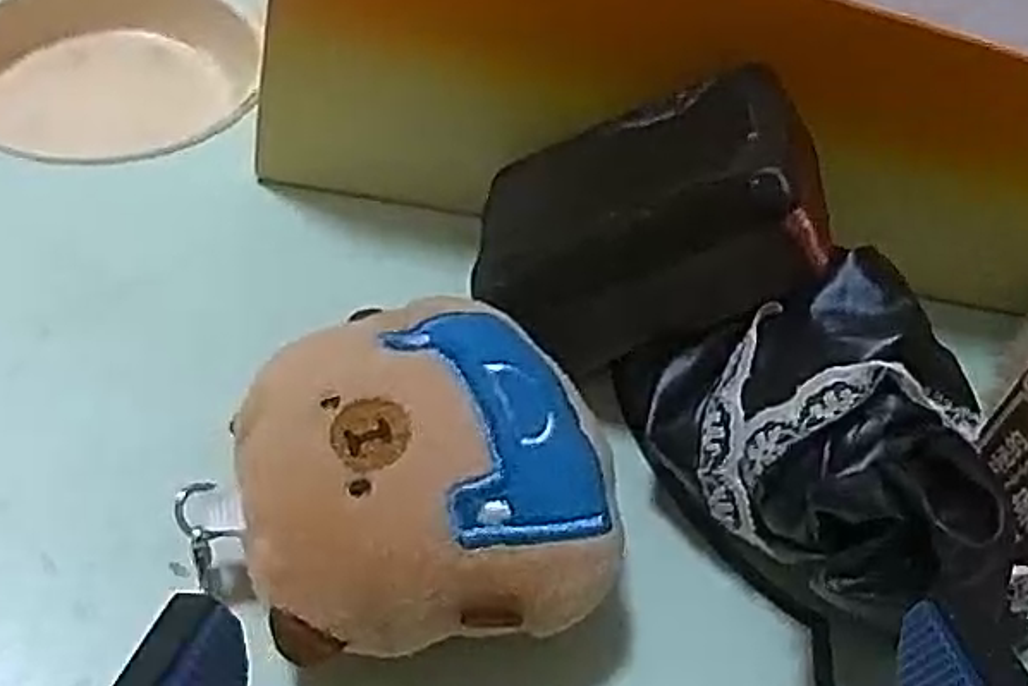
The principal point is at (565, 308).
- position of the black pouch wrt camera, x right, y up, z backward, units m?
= (0.014, 0.019, -0.165)
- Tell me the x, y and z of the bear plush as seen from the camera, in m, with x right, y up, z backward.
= (-0.018, -0.020, -0.136)
